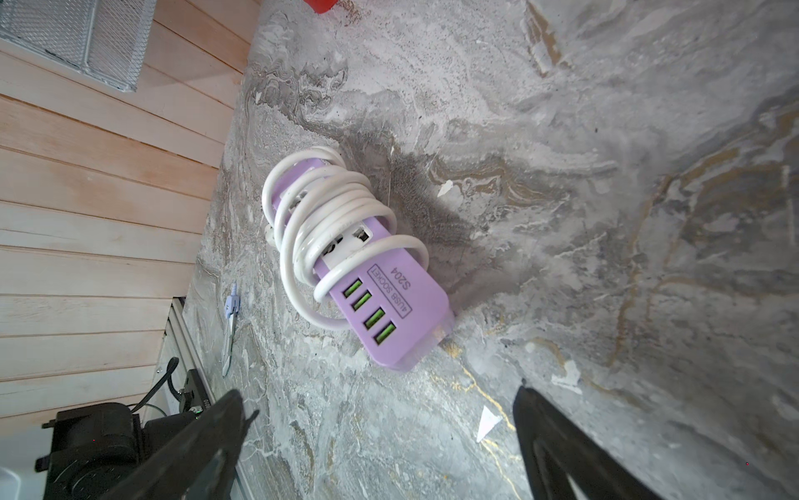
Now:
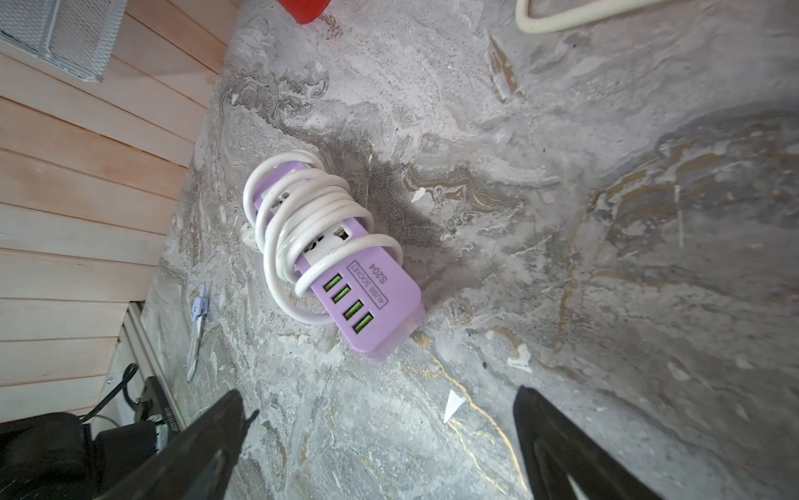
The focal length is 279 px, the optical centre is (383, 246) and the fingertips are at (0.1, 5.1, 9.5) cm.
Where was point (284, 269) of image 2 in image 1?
[302, 273]
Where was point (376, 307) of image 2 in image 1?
[399, 316]
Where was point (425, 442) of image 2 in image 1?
[456, 461]
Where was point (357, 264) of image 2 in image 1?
[378, 268]
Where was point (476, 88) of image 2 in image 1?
[510, 63]
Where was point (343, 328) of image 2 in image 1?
[363, 339]
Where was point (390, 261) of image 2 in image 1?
[414, 265]
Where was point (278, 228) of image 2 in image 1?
[295, 230]
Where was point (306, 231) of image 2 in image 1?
[323, 232]
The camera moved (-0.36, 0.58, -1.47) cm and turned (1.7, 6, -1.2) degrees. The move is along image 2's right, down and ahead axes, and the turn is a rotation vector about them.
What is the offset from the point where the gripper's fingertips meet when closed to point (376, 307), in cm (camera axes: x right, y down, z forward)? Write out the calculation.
Same point in image 1: (399, 316)
Lens distortion: small
Corrected for the turn = (399, 316) rotated by (-1.7, -6, 1.2) degrees = (368, 325)
Parallax in y = 325 - 307 = 18 px
Pixels from centre = 325 - 246 = 79 px
Depth = (focal length * move down - pixels from centre * move ahead) / parallax = (279 * 0.58 - 79 * (-1.47)) / 18 = (161.82 - (-116.13)) / 18 = 277.95 / 18 = 15.4 cm
Right of the camera ~ -0.4 cm
Down from the camera ~ 3.1 cm
From the fingertips = (right, down, depth) - fingertips = (-0.4, 3.1, 15.4) - (0.1, 5.1, 9.5) = (-0.5, -2.0, 5.9) cm
Between the fingers? no
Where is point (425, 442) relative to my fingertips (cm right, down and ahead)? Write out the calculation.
Same point in image 1: (456, 461)
Lens distortion: small
Corrected for the turn = (456, 461) rotated by (-1.7, -6, 1.2) degrees = (422, 471)
Parallax in y = 471 - 442 = 29 px
Pixels from centre = 471 - 246 = 225 px
Depth = (focal length * move down - pixels from centre * move ahead) / parallax = (279 * 0.58 - 225 * (-1.47)) / 29 = (161.82 - (-330.75)) / 29 = 492.57 / 29 = 17.0 cm
Right of the camera ~ 2.6 cm
Down from the camera ~ 11.1 cm
From the fingertips = (right, down, depth) - fingertips = (2.6, 11.1, 17.0) - (0.1, 5.1, 9.5) = (2.5, 6.0, 7.5) cm
Between the fingers? no
